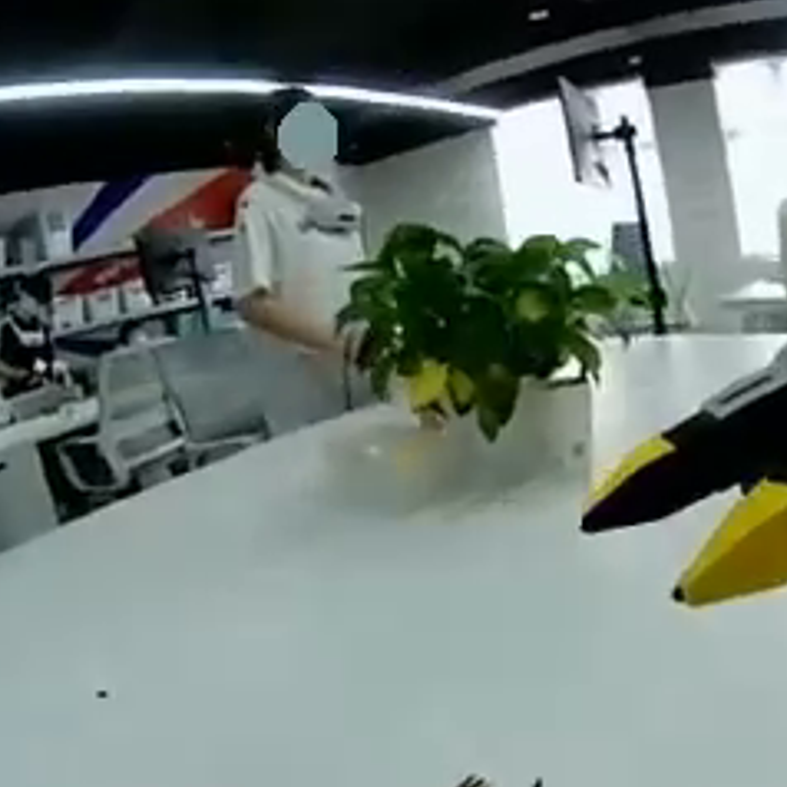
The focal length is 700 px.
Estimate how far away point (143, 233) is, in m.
4.101
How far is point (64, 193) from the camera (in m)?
5.175
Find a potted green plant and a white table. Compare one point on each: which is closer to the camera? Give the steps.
Potted green plant: pixel (481, 325), depth ≈ 79.1 cm
White table: pixel (381, 606), depth ≈ 60.2 cm
Compare the depths: 60.2 < 79.1
Closer: white table
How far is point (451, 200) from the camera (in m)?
6.230
